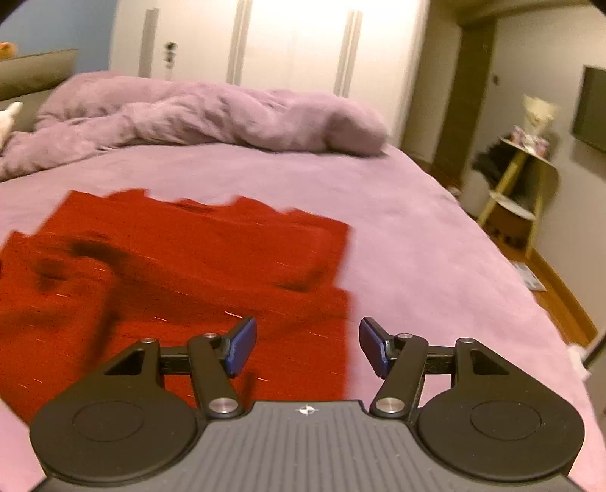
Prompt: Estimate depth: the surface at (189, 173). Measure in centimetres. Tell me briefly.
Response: 53.7 cm from the camera.

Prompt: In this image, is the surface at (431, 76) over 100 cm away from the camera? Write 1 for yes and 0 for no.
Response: 1

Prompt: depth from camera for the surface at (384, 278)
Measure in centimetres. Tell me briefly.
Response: Estimated at 30.2 cm.

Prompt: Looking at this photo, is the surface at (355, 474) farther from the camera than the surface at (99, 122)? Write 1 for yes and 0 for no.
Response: 0

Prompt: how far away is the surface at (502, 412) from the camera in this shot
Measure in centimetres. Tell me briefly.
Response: 4.5 cm from the camera.

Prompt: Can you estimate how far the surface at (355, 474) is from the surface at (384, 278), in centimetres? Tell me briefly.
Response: About 27.6 cm.

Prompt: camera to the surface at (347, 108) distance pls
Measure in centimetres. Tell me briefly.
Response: 72.1 cm.

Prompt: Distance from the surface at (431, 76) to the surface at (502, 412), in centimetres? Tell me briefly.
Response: 394.9 cm

